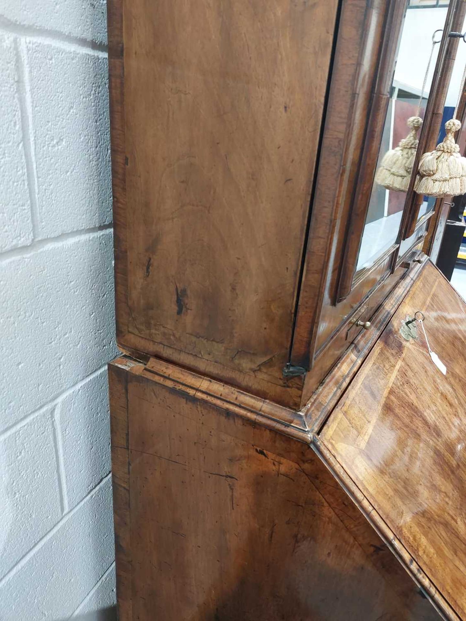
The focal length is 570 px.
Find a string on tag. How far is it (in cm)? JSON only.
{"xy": [432, 353], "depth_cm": 94.8}
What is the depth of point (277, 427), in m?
0.64
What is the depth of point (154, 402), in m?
0.73
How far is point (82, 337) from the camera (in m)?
0.75
